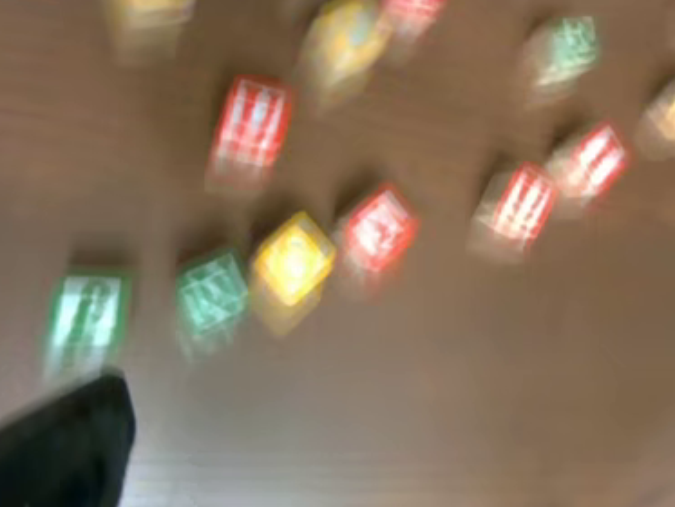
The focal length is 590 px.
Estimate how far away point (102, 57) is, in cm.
29.8
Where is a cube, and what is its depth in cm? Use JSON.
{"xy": [256, 113], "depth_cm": 29.3}
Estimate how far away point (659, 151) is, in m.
0.423
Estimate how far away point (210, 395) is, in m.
0.303
